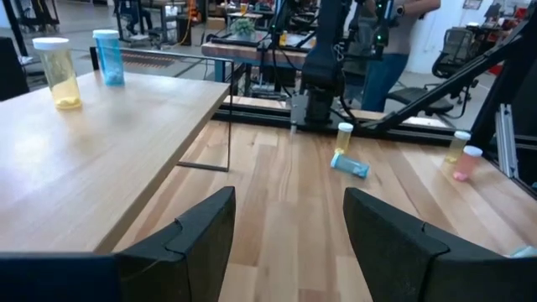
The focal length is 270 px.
Prompt: left or right to line up w/ the yellow bottle @ [346, 127]? Reply in plain English.
Response: Confirmed: right.

Prompt: How far forward must the end effector still travel before its fingertips draw level with the yellow bottle @ [346, 127]? Reply in plain English.
Response: The yellow bottle @ [346, 127] is 16 inches ahead.

